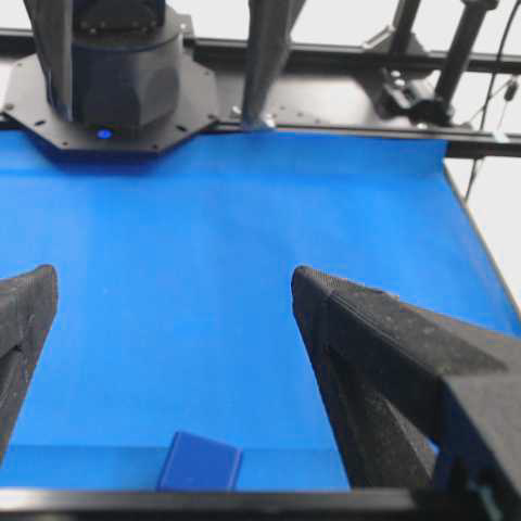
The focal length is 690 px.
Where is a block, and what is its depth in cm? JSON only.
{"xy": [201, 464], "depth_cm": 37.7}
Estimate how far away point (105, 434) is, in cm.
42.4
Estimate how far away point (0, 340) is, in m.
0.13
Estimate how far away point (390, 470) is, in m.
0.12
